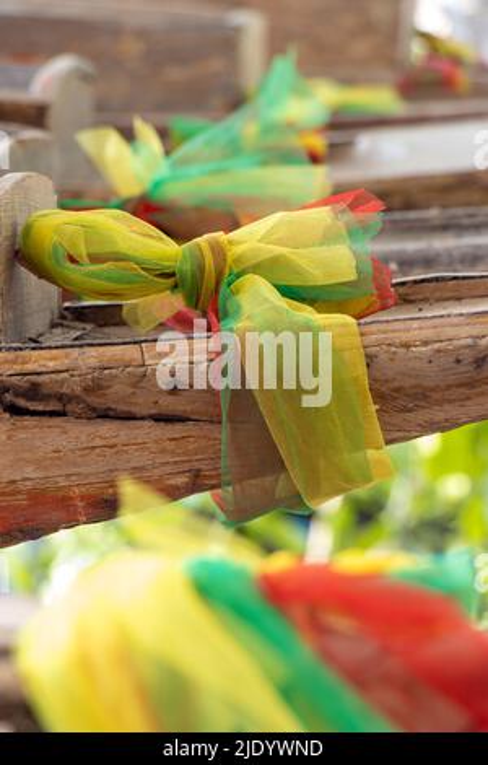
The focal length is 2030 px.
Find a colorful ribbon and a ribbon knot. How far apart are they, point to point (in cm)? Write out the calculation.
Colorful ribbon: at (259, 303), depth ≈ 175.8 cm
Ribbon knot: at (202, 269), depth ≈ 178.7 cm
Gap in the image plane ≈ 5.9 cm
Depth gap = 178.7 − 175.8 = 2.9 cm
Distance = √(gap in the image plane² + depth gap²) = √(5.9² + 2.9²) = 6.6 cm
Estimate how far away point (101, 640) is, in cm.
134.0
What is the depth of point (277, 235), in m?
1.83
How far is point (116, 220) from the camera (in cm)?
182.2
